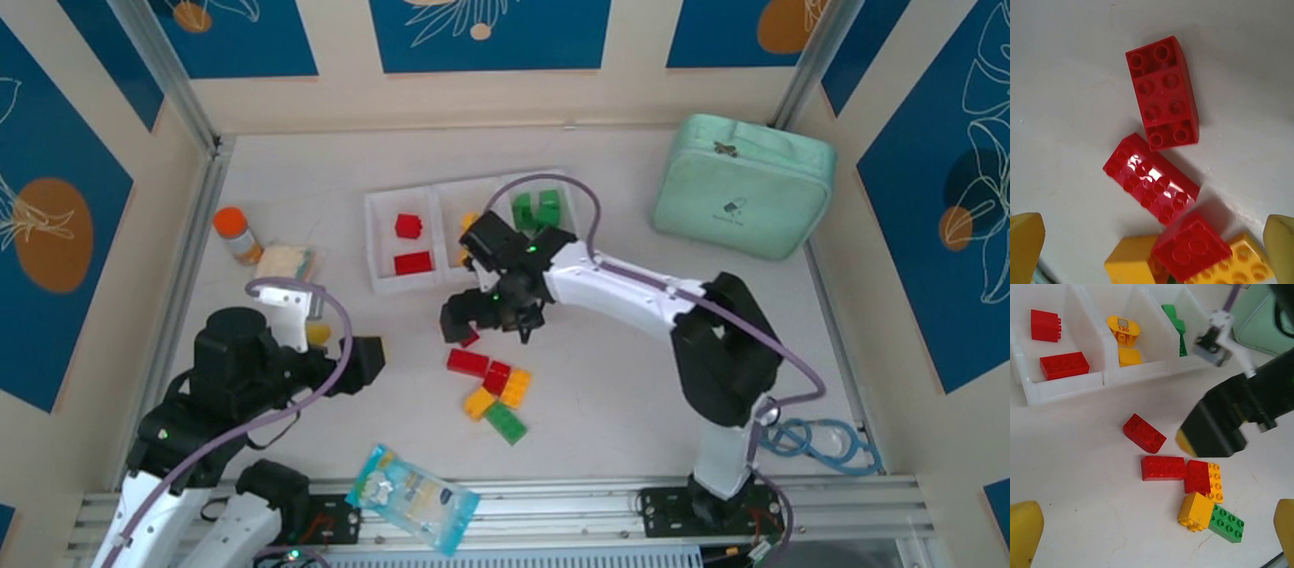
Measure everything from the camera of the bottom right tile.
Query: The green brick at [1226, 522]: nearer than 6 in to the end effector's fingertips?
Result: no
